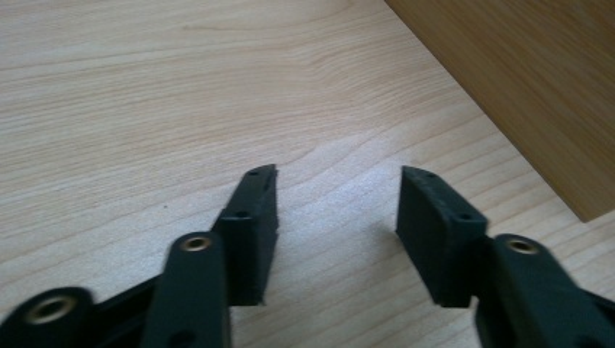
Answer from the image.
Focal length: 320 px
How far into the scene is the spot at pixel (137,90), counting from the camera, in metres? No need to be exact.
Roughly 0.14 metres.

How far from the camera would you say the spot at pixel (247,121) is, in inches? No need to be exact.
Roughly 5 inches.

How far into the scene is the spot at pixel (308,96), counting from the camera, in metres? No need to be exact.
Roughly 0.14 metres.

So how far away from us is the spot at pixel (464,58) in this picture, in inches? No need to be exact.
Roughly 6 inches.

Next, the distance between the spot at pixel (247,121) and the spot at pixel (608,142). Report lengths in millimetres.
Roughly 128 millimetres.

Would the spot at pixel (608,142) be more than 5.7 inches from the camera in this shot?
Nope.

